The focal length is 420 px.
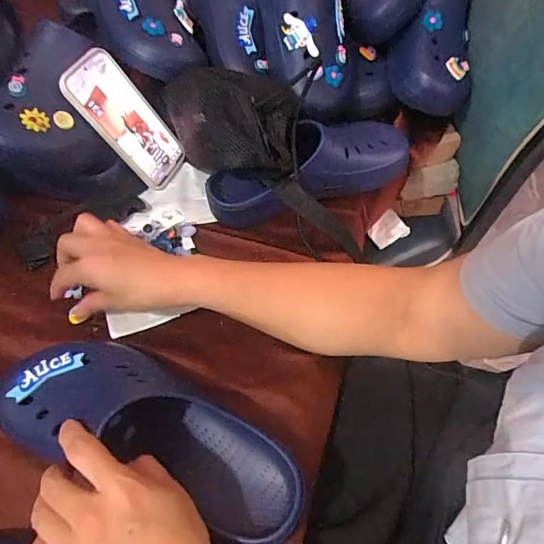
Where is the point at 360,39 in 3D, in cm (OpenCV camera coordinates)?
(12.6, -33.2, 60.5)

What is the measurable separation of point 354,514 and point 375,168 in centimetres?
38.1

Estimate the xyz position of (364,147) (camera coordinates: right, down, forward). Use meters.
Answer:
(0.113, -0.152, 0.516)

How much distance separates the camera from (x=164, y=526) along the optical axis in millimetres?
267

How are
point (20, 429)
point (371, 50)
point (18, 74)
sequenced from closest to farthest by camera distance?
point (20, 429) < point (18, 74) < point (371, 50)

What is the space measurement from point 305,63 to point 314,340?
34.4 cm

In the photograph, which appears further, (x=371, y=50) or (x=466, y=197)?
(x=466, y=197)

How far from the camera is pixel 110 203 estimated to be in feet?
1.76

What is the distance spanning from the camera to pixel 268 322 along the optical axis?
1.338 feet

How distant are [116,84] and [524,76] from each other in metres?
0.49

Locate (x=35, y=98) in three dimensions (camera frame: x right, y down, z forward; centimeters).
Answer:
(-26.1, -19.0, 46.6)

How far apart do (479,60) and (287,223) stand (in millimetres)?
352

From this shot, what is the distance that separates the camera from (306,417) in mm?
399

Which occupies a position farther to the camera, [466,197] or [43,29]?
[466,197]

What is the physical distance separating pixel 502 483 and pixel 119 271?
33.4 centimetres

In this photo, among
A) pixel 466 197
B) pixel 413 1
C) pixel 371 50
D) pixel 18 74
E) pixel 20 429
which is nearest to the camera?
pixel 20 429

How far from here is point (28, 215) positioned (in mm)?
497

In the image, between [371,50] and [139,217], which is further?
[371,50]

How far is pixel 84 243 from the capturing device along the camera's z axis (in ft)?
1.34

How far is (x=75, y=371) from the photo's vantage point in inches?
14.58

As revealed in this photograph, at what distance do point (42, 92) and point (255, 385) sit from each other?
0.39 meters

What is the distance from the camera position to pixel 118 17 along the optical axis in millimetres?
521

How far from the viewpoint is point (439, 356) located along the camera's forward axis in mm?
394
